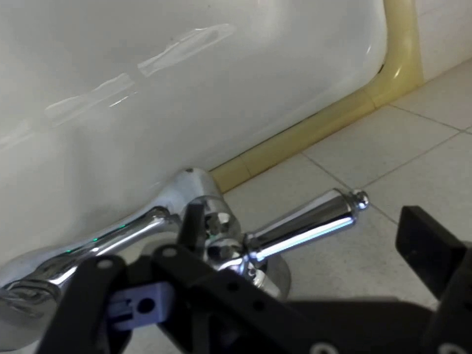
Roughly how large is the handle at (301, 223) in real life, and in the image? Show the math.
Physical size ≈ 6.3 cm
Edge pixels: (245, 246), (368, 197)
Size in pixels = √((368 - 245)² + (246 - 197)²) = 132 px
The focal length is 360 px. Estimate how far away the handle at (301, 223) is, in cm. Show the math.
Depth = focal length · physical size / size in pixels = 360 · 6.3 / 132 = 17.2 cm
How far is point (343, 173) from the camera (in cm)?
32.4
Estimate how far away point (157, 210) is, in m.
0.201
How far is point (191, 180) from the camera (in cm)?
21.2
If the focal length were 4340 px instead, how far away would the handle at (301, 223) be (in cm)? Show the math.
Depth = focal length · physical size / size in pixels = 4340 · 6.3 / 132 = 207.1 cm
